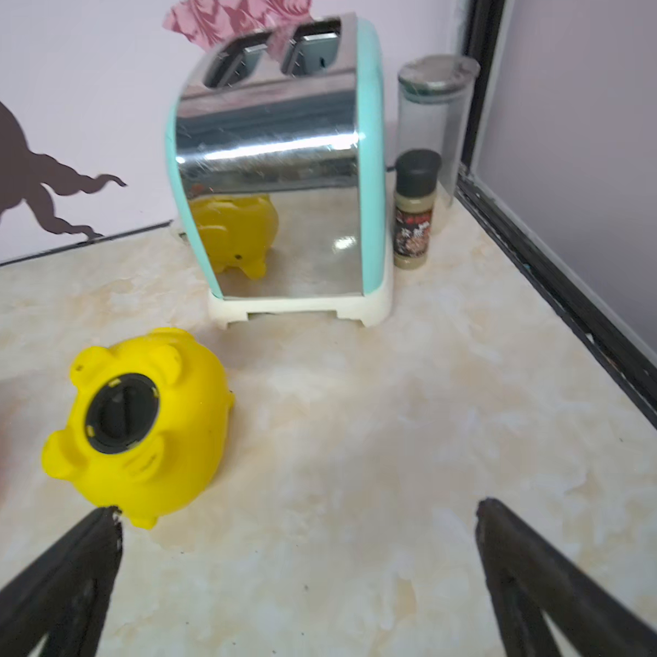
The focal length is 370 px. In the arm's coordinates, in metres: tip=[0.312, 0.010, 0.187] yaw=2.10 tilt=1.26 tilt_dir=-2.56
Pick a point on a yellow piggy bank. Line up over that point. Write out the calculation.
Yellow piggy bank: at (136, 450)
Spot straight below the gripper: (347, 633)
Error right in the image ≈ -0.112 m
Error up in the image ≈ 0.069 m
Image right, in the arm's axes = (cos(yaw), sin(yaw)) = (cos(2.10), sin(2.10)) = (-0.505, 0.863)
Image up, in the arm's axes = (-sin(yaw), cos(yaw)) = (-0.863, -0.505)
Move = error right × image right + error up × image up = -0.112 × (-0.505, 0.863) + 0.069 × (-0.863, -0.505) = (-0.003, -0.132) m
Goal = tip + move = (0.312, 0.010) + (-0.003, -0.132) = (0.309, -0.122) m
Length of the move = √((-0.003)² + (-0.132)²) = 0.132 m
Already lined up (within 0.02 m)? 0.132 ≥ 0.02, so no
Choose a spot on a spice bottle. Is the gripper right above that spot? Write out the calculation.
Spice bottle: at (417, 165)
Spot straight below the gripper: (347, 633)
Error right in the image ≈ 0.099 m
Error up in the image ≈ 0.299 m
Image right, in the arm's axes = (cos(yaw), sin(yaw)) = (cos(2.10), sin(2.10)) = (-0.505, 0.863)
Image up, in the arm's axes = (-sin(yaw), cos(yaw)) = (-0.863, -0.505)
Move = error right × image right + error up × image up = 0.099 × (-0.505, 0.863) + 0.299 × (-0.863, -0.505) = (-0.308, -0.066) m
Goal = tip + move = (0.312, 0.010) + (-0.308, -0.066) = (0.004, -0.056) m
Length of the move = √((-0.308)² + (-0.066)²) = 0.315 m
Lined up (within 0.02 m)? 0.315 ≥ 0.02, so no
